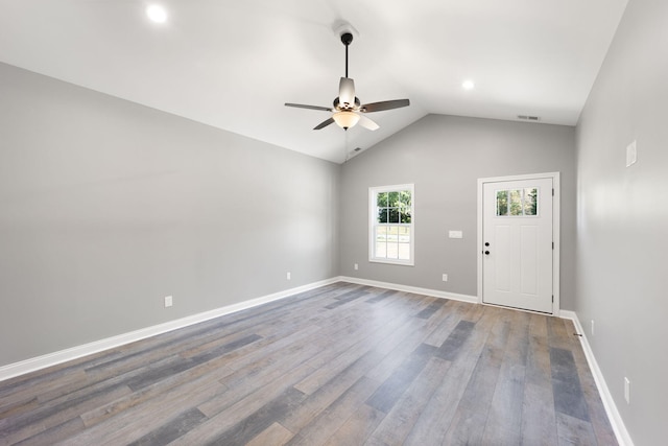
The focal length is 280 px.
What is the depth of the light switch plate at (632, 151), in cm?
164.7
